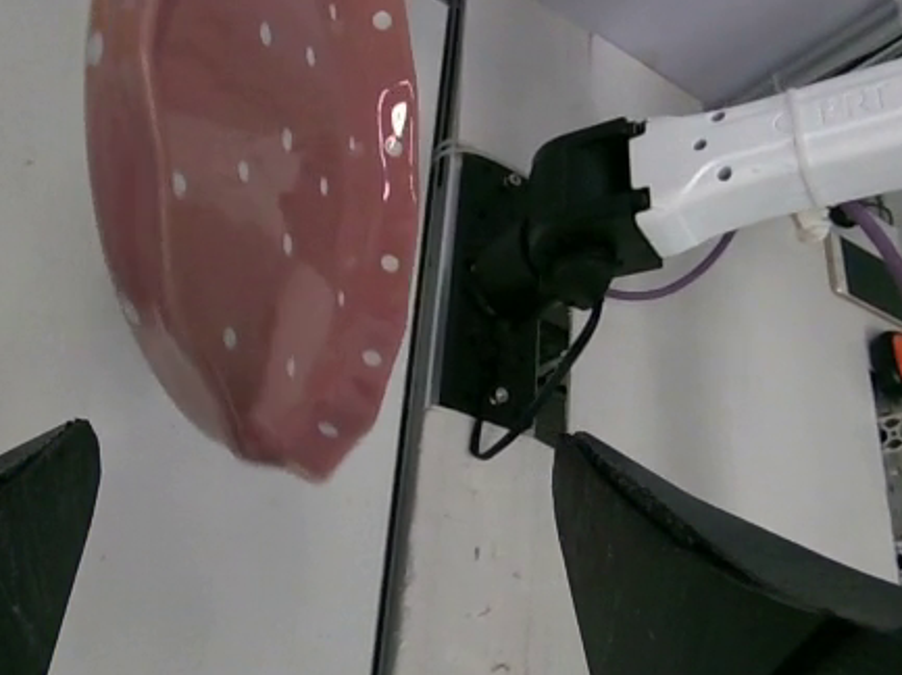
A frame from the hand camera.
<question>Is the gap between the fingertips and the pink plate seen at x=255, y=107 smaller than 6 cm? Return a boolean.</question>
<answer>False</answer>
